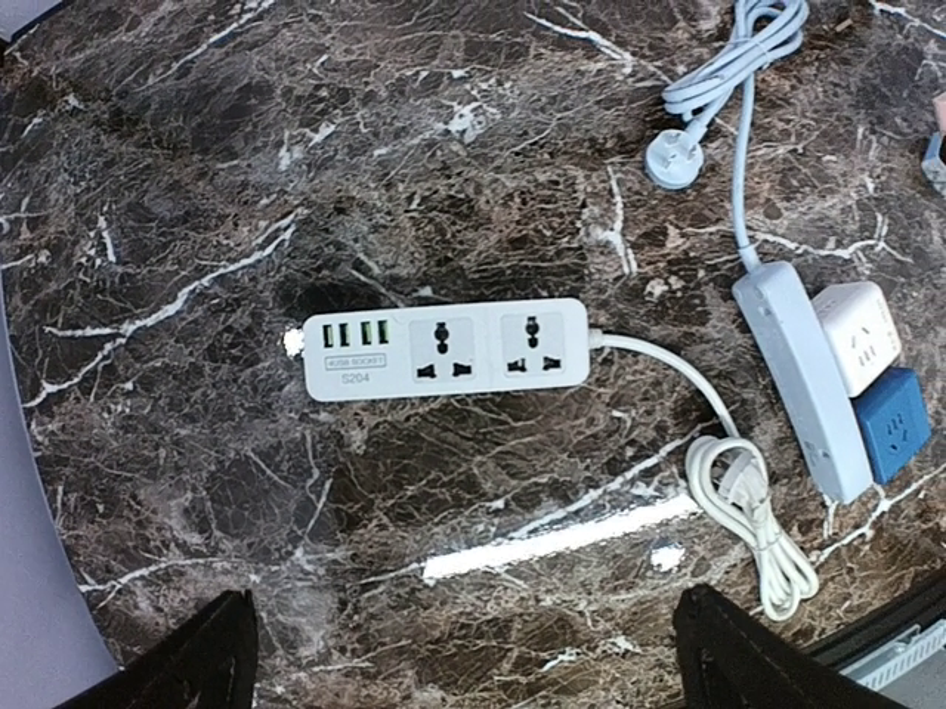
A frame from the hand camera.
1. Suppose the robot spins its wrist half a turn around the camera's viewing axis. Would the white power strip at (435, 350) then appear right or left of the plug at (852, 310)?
Right
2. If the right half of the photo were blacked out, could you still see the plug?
No
